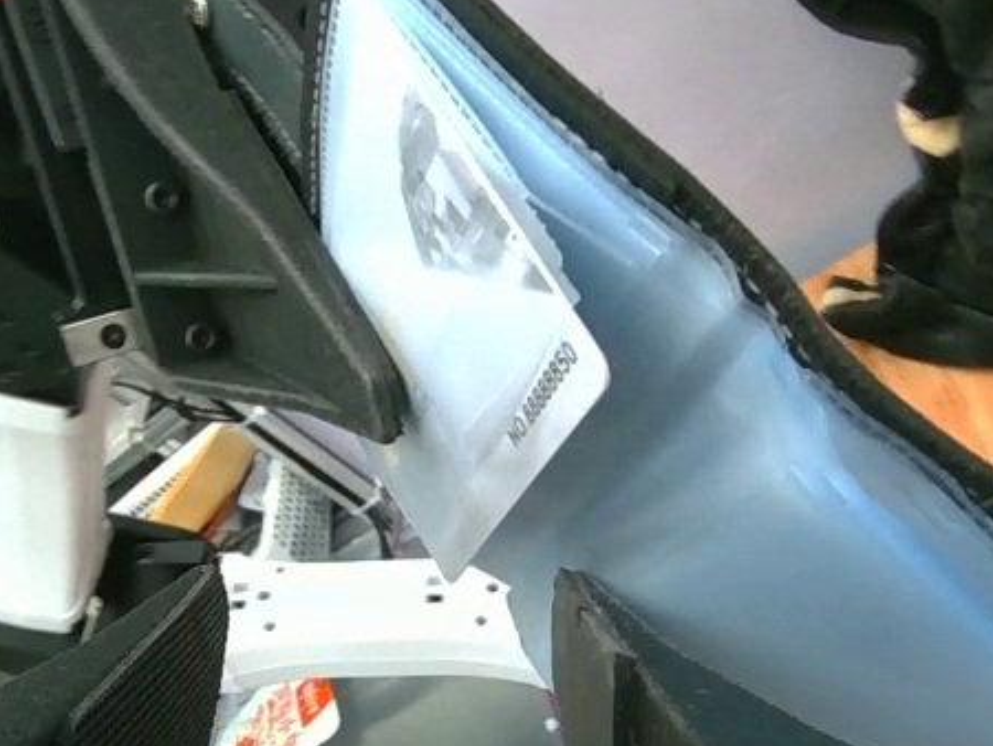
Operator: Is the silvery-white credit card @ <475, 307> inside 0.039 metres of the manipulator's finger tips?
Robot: no
